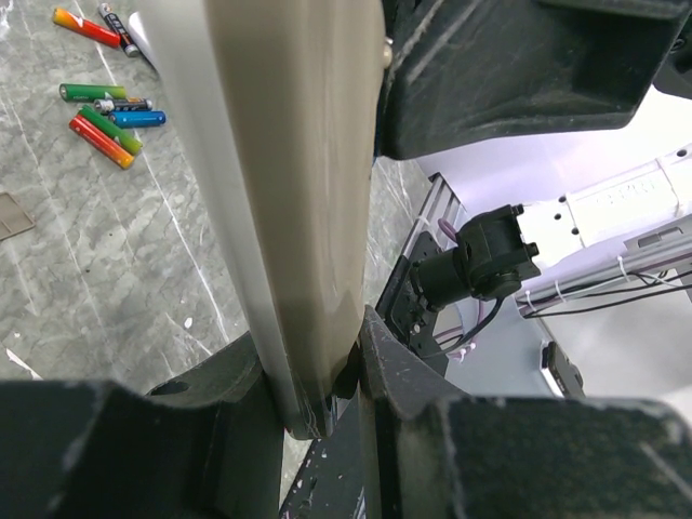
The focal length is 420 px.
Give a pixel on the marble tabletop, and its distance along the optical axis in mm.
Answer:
[97, 281], 257 mm

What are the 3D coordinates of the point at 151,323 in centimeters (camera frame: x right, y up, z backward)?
(-12.4, -4.0, -27.2)

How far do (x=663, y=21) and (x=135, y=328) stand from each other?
0.280 metres

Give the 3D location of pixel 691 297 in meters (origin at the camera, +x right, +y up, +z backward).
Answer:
(0.659, -0.068, -0.794)

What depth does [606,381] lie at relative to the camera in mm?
951

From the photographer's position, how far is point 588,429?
33 millimetres

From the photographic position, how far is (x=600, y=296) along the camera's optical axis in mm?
737

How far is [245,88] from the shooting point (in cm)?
3.7

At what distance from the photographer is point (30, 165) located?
0.831 ft

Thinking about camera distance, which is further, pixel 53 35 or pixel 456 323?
pixel 456 323

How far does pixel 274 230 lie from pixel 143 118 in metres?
0.322

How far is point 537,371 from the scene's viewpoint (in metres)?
0.753

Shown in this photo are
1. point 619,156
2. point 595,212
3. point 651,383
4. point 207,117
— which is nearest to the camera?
point 207,117

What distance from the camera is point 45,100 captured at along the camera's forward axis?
0.907ft

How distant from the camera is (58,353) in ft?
0.746

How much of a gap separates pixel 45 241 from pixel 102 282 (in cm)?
3.8

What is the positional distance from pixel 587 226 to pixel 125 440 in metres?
0.449

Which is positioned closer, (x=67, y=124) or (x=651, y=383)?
(x=67, y=124)
